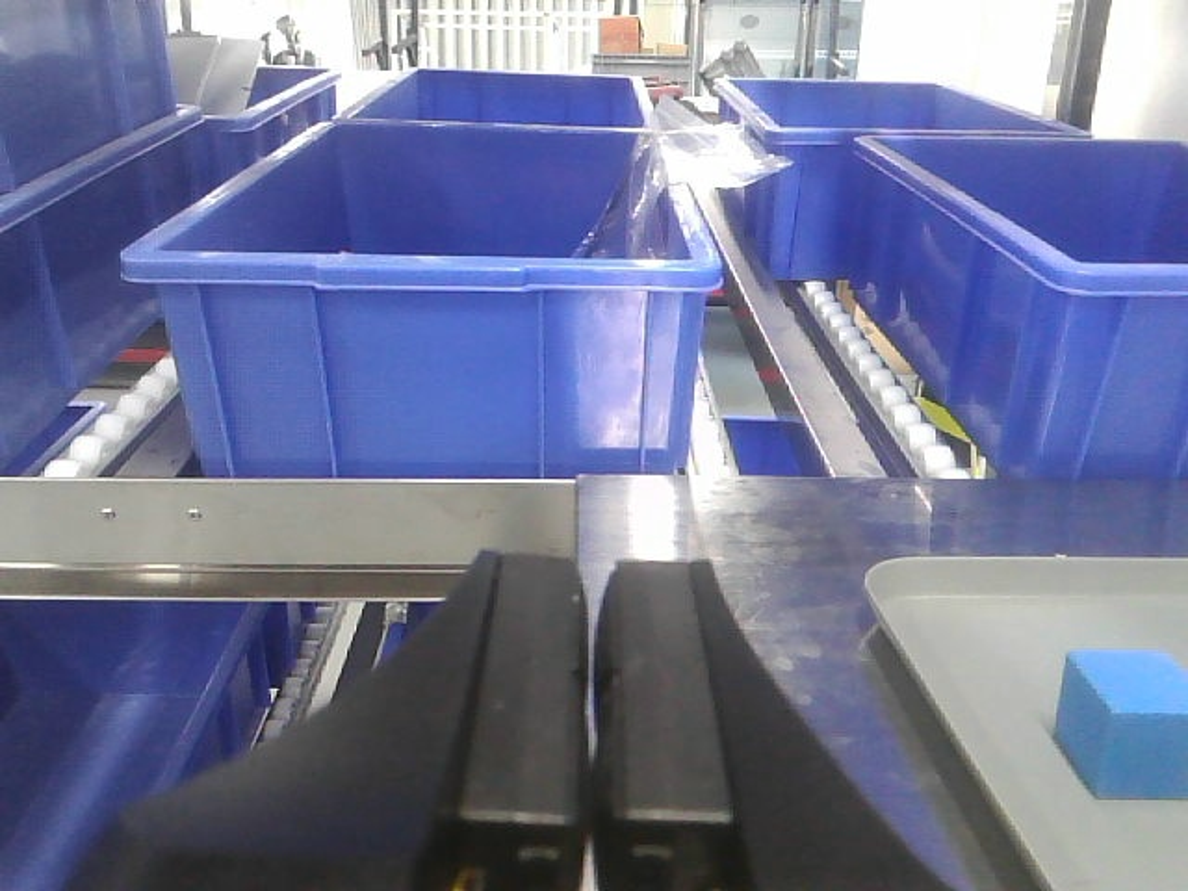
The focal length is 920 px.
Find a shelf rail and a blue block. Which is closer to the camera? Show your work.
Shelf rail: at (281, 535), depth: about 60.5 cm
Blue block: at (1127, 721), depth: about 29.7 cm
Comparison: 29.7 < 60.5
Closer: blue block
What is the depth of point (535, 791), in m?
0.075
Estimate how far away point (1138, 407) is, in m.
0.587
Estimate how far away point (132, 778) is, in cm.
99.5
